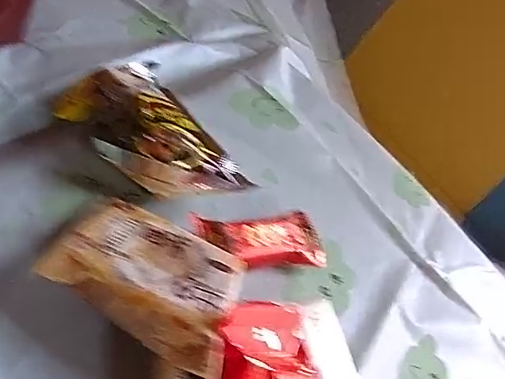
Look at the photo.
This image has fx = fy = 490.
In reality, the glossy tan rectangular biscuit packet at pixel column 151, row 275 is 70 millimetres wide.
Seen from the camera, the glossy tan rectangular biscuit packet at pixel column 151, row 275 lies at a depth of 188 millimetres.
